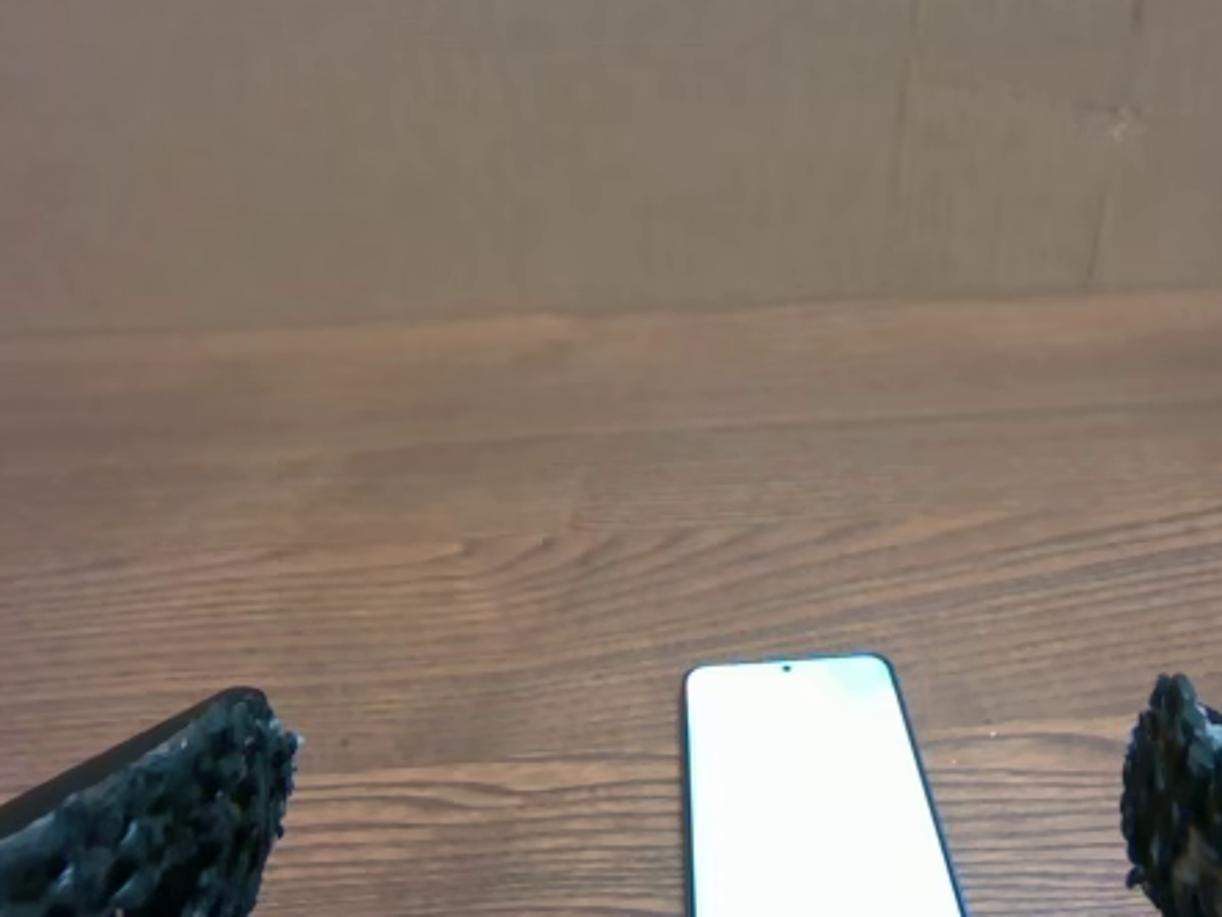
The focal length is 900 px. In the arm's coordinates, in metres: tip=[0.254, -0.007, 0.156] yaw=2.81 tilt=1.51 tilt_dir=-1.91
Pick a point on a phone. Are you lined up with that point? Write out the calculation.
Phone: at (813, 819)
Going straight down, the gripper lands: below the picture
Gap right in the picture ≈ 0.029 m
Gap up in the picture ≈ 0.109 m
Picture right, in the arm's axes = (cos(yaw), sin(yaw)) = (cos(2.81), sin(2.81)) = (-0.946, 0.326)
Picture up, in the arm's axes = (-sin(yaw), cos(yaw)) = (-0.326, -0.946)
Move = gap right × picture right + gap up × picture up = 0.029 × (-0.946, 0.326) + 0.109 × (-0.326, -0.946) = (-0.063, -0.094) m
Target = tip + move = (0.254, -0.007) + (-0.063, -0.094) = (0.191, -0.101) m
Distance to move = √((-0.063)² + (-0.094)²) = 0.113 m
Lined up (within 0.02 m)? 0.113 ≥ 0.02, so no
